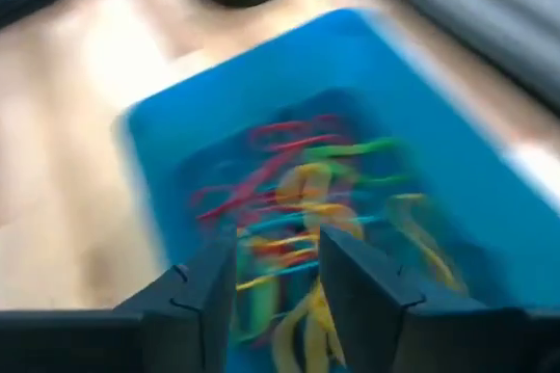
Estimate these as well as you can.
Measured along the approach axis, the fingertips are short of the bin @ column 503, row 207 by 7.7 cm.
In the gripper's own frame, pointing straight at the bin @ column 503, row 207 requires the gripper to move down.
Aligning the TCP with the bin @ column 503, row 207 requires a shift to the right.
